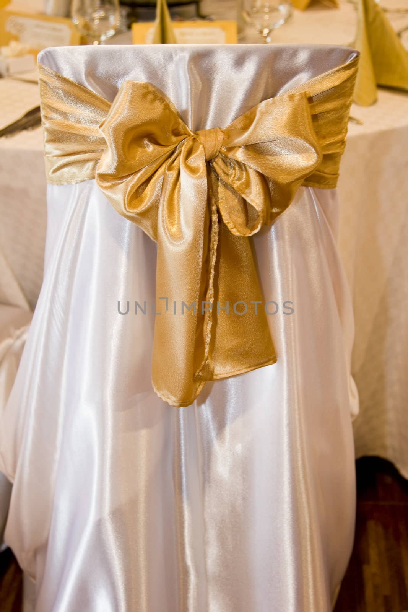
true length of the bow tail @ x=183, y=280 = 0.34 m
true length of the place card @ x=190, y=32 = 0.20 m
the place card @ x=190, y=32 depth value = 1.54 m
the bow tail @ x=183, y=280_width = 0.07 m
the bow tail @ x=183, y=280 → the place card @ x=190, y=32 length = 0.69 m
camera depth of the bow tail @ x=183, y=280 = 1.05 m
